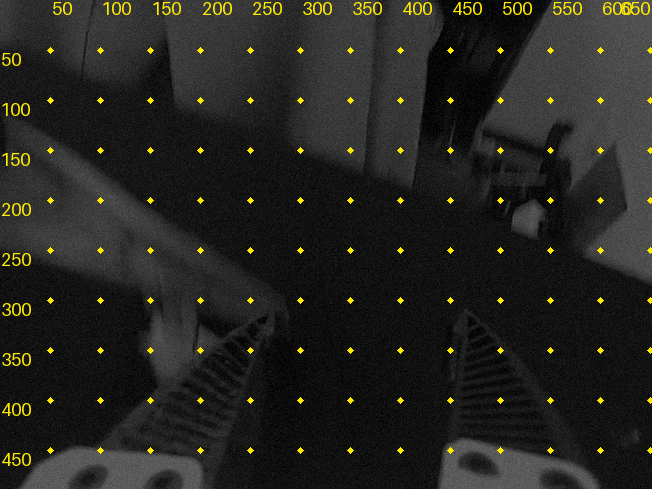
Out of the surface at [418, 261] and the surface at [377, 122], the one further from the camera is the surface at [377, 122].
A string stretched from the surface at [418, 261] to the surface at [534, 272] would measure 4 inches.
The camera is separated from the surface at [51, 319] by 13 inches.
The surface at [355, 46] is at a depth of 20 inches.
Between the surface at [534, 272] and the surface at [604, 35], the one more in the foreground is the surface at [534, 272].
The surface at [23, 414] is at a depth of 11 inches.
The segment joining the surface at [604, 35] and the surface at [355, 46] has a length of 42 inches.
